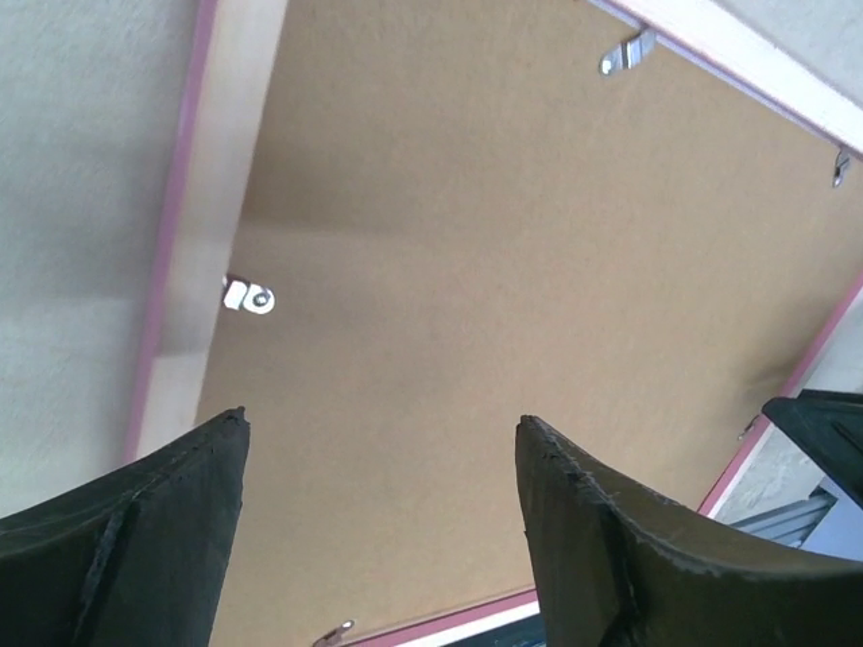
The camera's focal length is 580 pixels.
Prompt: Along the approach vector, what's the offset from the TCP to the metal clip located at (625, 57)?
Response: 12.6 cm

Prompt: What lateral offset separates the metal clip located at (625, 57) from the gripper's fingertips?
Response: right: 8.3 cm

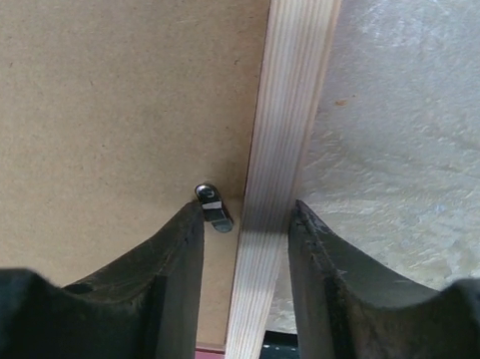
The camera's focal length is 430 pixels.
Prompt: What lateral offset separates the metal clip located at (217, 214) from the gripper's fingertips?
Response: left: 1.1 cm

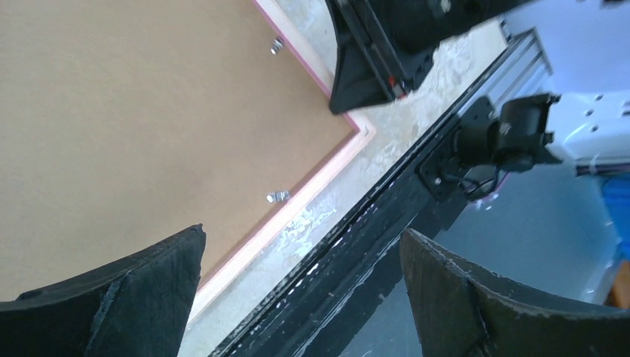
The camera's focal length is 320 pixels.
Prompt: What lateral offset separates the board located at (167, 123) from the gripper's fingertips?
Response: left: 14.1 cm

